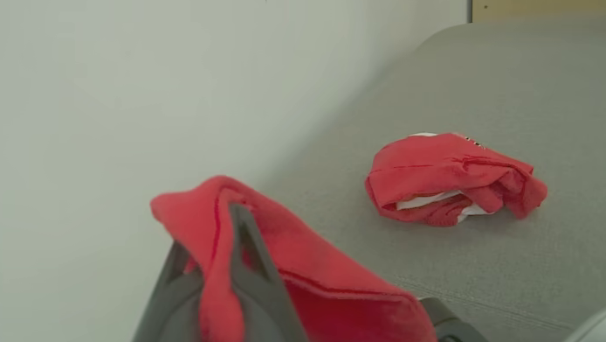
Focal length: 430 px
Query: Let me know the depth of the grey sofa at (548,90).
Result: 77.3 cm
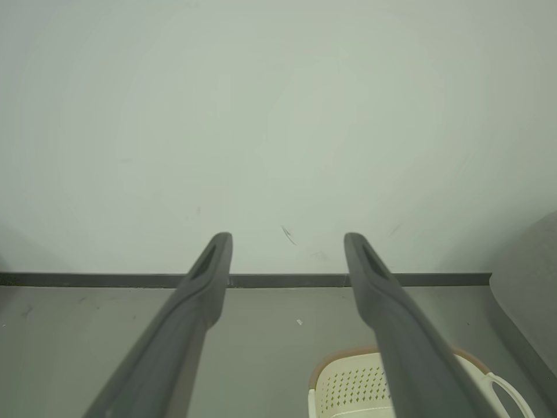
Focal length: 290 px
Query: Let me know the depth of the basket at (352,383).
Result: 45.3 cm
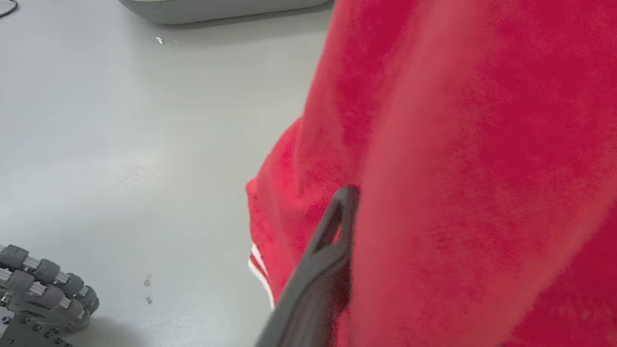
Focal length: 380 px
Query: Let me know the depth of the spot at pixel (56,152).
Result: 49.6 cm
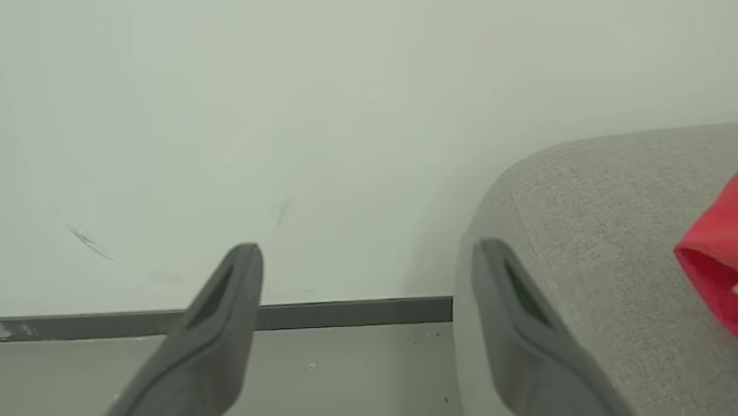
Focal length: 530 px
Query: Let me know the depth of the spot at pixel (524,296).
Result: 8.8 cm
